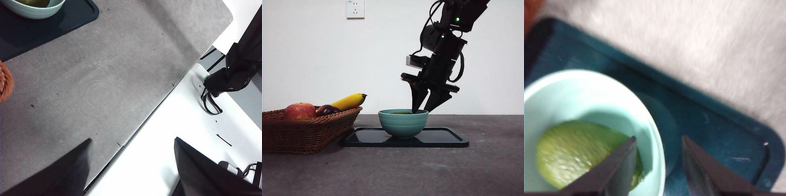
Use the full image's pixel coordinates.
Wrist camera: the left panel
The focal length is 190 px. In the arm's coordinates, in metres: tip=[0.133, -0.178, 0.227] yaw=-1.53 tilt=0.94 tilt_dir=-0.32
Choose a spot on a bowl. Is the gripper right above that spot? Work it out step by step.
Bowl: at (33, 10)
Going straight down, the gripper lands at: (75, 175)
Offset right in the picture ≈ -0.121 m
Offset up in the picture ≈ 0.252 m
Picture right, in the arm's axes = (cos(yaw), sin(yaw)) = (cos(-1.53), sin(-1.53)) = (0.041, -0.999)
Picture up, in the arm's axes = (-sin(yaw), cos(yaw)) = (0.999, 0.041)
Move = offset right * picture right + offset up * picture up = -0.121 * (0.041, -0.999) + 0.252 * (0.999, 0.041) = (0.247, 0.131) m
Goal = tip + move = (0.133, -0.178) + (0.247, 0.131) = (0.380, -0.047) m
Length of the move = sqrt(0.247^2 + 0.131^2) = 0.280 m
Lined up (within 0.02 m)? 0.280 >= 0.02, so no
